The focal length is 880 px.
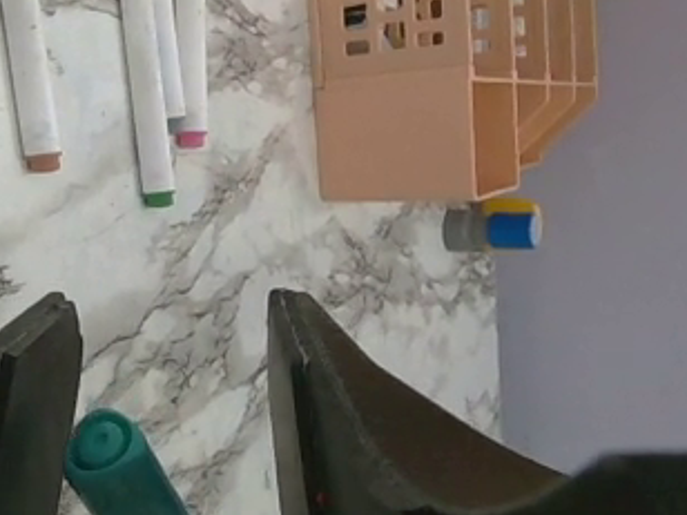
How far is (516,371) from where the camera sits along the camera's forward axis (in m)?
0.829

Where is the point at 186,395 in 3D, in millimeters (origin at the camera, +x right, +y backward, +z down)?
(-70, -386, 61)

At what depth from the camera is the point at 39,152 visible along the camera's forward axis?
29.0cm

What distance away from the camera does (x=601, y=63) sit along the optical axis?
75.1 centimetres

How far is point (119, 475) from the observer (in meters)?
0.120

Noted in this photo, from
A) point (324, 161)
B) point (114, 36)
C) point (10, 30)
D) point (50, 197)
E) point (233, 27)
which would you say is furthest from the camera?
point (324, 161)

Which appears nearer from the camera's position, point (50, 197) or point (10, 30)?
point (10, 30)

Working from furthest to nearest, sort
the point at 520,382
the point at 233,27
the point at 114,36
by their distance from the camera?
1. the point at 520,382
2. the point at 233,27
3. the point at 114,36

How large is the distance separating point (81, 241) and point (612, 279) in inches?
22.06

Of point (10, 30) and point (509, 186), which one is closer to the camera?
point (10, 30)

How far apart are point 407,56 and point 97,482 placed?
1.226 feet

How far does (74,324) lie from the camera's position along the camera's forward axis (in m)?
0.140

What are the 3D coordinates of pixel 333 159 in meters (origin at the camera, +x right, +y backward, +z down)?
(-0.006, -0.492, -0.055)

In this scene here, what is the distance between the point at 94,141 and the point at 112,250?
0.044 m

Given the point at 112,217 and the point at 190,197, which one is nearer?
the point at 112,217

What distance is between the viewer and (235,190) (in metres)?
0.419

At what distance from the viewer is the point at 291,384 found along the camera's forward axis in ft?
0.371

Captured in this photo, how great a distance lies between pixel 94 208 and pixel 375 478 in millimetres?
276

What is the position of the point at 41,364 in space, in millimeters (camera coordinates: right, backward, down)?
(-39, -111, 14)

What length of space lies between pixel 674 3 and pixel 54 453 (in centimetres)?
70.9

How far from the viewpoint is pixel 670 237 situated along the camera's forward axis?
29.68 inches

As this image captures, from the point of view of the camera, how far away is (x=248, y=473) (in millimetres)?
434

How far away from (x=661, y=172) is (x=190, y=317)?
49.3 centimetres
